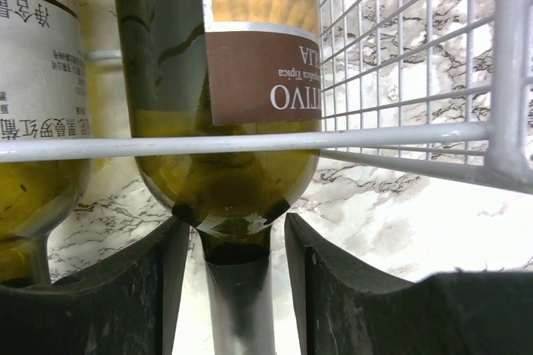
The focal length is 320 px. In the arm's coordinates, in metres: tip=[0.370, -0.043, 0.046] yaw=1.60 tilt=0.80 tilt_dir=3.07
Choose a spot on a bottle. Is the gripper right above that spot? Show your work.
Bottle: at (11, 83)
Where the gripper would land: (238, 220)
Error right in the picture: about -0.070 m
Error up in the picture: about 0.052 m
Picture right, in the arm's axes = (cos(yaw), sin(yaw)) = (cos(1.60), sin(1.60)) = (-0.029, 1.000)
Picture up, in the arm's axes = (-sin(yaw), cos(yaw)) = (-1.000, -0.029)
Move = error right * picture right + error up * picture up = -0.070 * (-0.029, 1.000) + 0.052 * (-1.000, -0.029) = (-0.050, -0.072) m
Target = tip + move = (0.370, -0.043) + (-0.050, -0.072) = (0.320, -0.115) m
Length of the move = sqrt((-0.050)^2 + (-0.072)^2) = 0.088 m
Lined up (within 0.02 m)? 0.088 >= 0.02, so no
